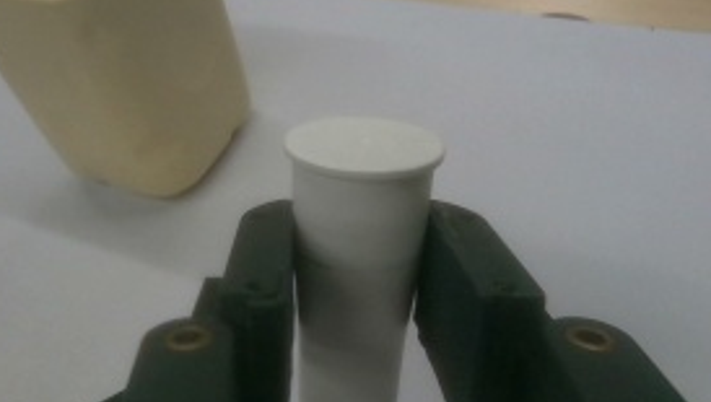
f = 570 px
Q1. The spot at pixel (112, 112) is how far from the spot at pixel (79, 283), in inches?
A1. My estimate is 3.1 inches.

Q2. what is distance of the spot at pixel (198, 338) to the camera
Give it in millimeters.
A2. The depth is 68 millimeters.

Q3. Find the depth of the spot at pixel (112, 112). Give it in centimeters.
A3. The depth is 22.7 centimeters.

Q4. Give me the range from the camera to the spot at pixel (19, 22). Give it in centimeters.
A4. 20.3 centimeters or so.

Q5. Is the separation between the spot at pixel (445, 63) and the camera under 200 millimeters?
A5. No

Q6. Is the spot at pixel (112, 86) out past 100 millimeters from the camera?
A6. Yes

